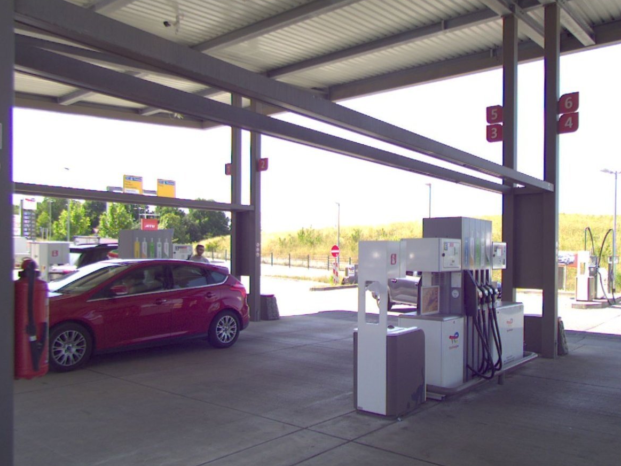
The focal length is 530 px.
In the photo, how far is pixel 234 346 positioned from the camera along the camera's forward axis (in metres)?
9.13

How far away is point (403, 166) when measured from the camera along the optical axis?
623 centimetres

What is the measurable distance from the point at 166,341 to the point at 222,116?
198 inches

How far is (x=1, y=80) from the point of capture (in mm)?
2288

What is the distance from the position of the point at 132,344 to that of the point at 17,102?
5.92 m

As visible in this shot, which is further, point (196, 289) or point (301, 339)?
point (301, 339)

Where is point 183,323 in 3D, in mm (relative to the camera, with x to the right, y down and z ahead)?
(-1972, 1369, 8419)

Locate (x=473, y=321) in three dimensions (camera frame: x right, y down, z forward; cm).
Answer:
(197, 103, 622)

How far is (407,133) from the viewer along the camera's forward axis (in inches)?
187

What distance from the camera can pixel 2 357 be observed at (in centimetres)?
670

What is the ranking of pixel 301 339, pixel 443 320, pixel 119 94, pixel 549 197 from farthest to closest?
pixel 301 339 > pixel 549 197 > pixel 443 320 > pixel 119 94

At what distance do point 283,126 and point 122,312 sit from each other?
437 cm

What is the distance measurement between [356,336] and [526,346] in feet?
11.3

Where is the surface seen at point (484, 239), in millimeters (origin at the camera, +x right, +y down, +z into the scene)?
(2184, 77, 6497)

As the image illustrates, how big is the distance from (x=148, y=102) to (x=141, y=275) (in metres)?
5.98

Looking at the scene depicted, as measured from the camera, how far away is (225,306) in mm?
9032

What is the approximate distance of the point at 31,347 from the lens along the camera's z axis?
6.77 metres

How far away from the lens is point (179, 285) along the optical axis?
9.07 m

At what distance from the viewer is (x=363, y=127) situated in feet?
14.2

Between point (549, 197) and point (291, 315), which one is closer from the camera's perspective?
point (549, 197)

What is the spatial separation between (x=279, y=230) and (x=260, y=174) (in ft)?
204

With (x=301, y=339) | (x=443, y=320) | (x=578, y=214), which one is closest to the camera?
(x=443, y=320)

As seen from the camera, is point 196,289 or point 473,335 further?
point 196,289
